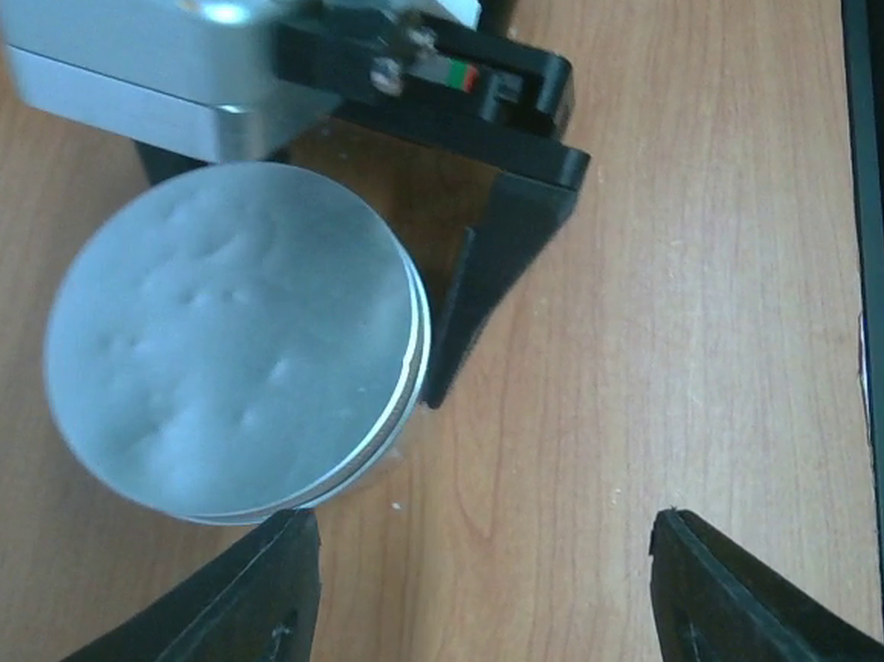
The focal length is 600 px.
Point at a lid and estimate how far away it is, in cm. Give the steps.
Position in the image: (238, 337)
Edges: (52, 408), (412, 269)
Span in pixels = √((412 - 52)² + (408 - 269)²) = 386 px
Real span ≈ 8.3 cm
Distance = focal length × real span / span in pixels = 600 × 8.3 / 386 = 12.9 cm
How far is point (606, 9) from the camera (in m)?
0.235
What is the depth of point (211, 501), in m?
0.121
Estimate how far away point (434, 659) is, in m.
0.177
